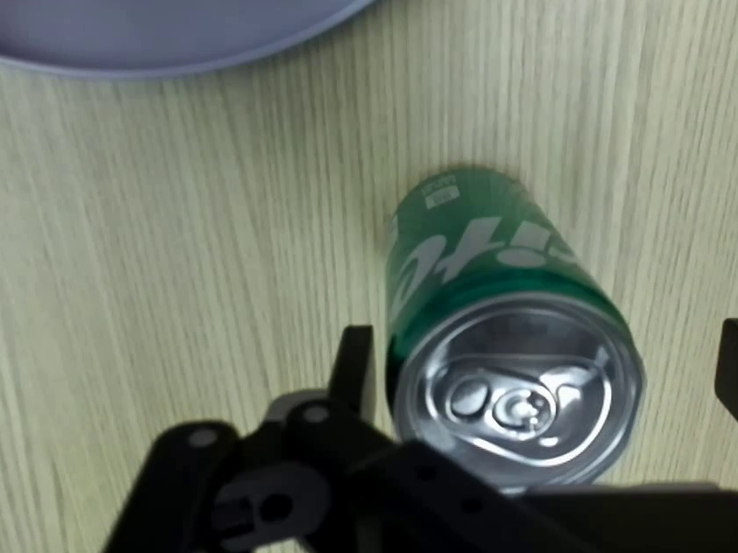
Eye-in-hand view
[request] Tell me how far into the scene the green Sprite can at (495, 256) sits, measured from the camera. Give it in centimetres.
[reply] 13.9 centimetres
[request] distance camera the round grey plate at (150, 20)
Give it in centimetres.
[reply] 19.4 centimetres
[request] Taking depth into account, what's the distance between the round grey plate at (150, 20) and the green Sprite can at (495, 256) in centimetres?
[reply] 12.8 centimetres
